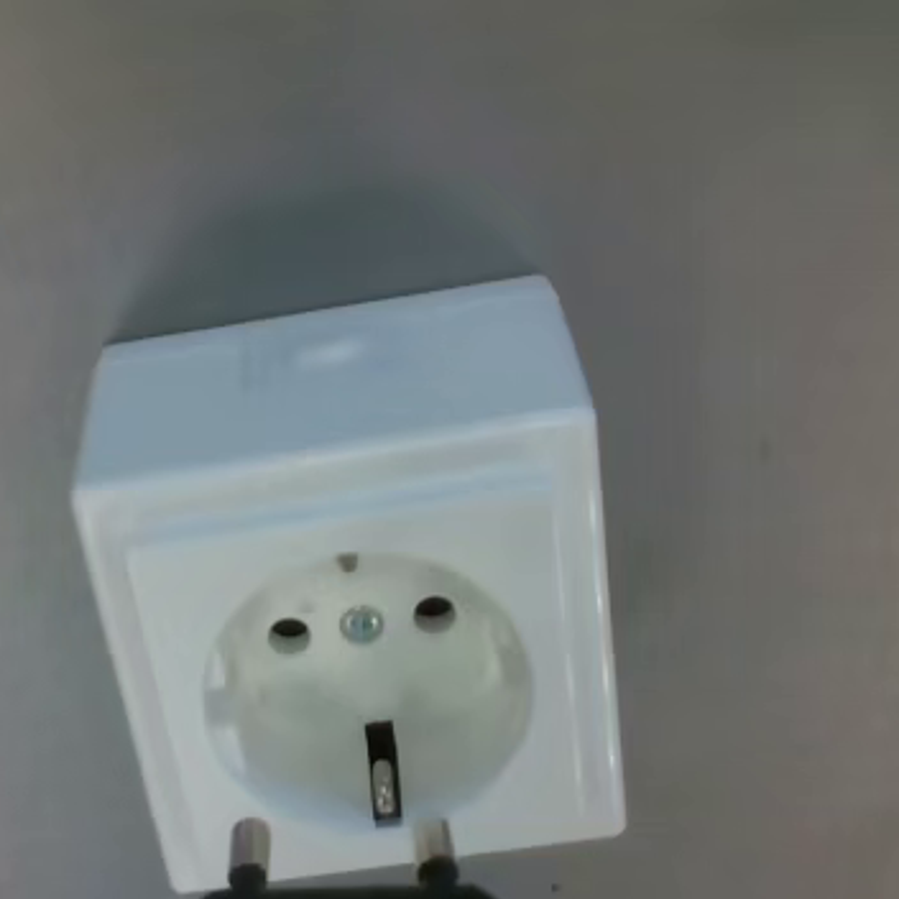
A gripper closing on the white socket at pixel (338, 509) needs an opening of about 5.8 cm.
